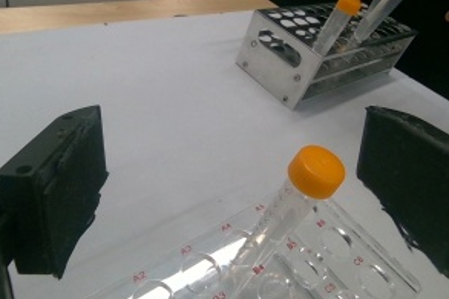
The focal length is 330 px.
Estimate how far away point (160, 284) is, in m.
0.137
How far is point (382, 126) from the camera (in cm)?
9.1
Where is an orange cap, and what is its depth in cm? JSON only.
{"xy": [316, 169], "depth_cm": 13.3}
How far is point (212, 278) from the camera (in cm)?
14.3
